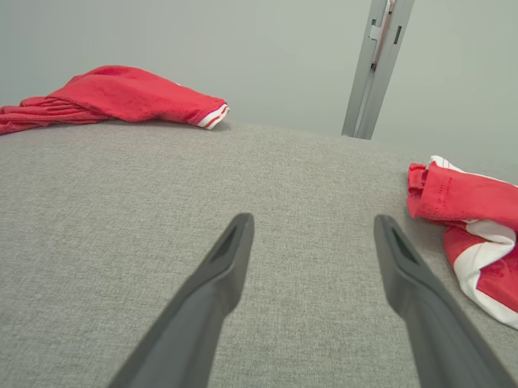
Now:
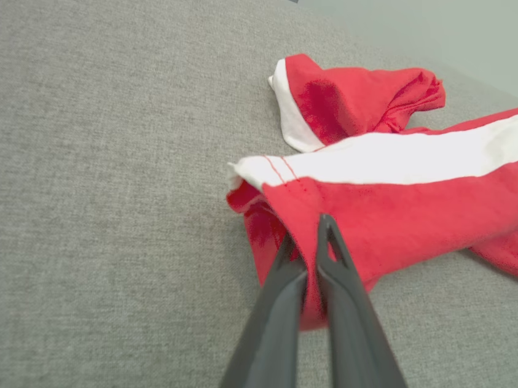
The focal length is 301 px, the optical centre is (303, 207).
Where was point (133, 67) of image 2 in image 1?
[273, 224]
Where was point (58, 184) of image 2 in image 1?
[236, 317]
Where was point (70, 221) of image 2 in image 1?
[245, 345]
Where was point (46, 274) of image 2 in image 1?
[233, 386]
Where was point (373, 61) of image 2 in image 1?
hidden
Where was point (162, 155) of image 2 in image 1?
[299, 290]
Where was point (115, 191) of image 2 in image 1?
[271, 321]
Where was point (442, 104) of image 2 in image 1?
out of view
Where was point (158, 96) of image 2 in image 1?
[291, 244]
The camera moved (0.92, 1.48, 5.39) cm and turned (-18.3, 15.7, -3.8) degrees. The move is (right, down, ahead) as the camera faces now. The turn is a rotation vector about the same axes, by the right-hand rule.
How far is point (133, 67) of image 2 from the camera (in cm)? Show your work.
Same point in image 1: (273, 224)
Lens distortion: small
With the camera's turn undone = (273, 224) rotated by (18.3, -15.7, 3.8) degrees = (184, 118)
Parallax in x = 184 - 133 = 51 px
Pixels from centre = 184 - 303 = -119 px
Depth = (focal length × move right - pixels from centre × move ahead) / parallax = (301 × 0.92 - (-119) × 5.39) / 51 = (276.92 - (-641.41)) / 51 = 918.33 / 51 = 18.0 cm
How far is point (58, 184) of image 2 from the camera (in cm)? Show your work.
Same point in image 1: (236, 317)
Lens distortion: too large to triangulate
Depth by eye ≈ 12.5 cm
